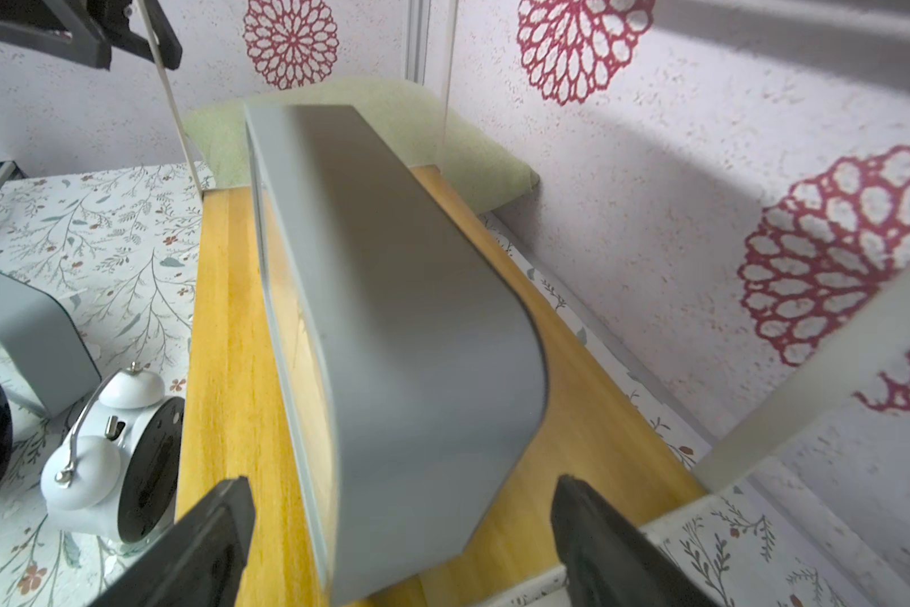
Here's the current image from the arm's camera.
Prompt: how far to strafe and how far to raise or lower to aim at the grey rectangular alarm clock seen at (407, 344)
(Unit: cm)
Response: Right 0.1 centimetres; up 5.0 centimetres

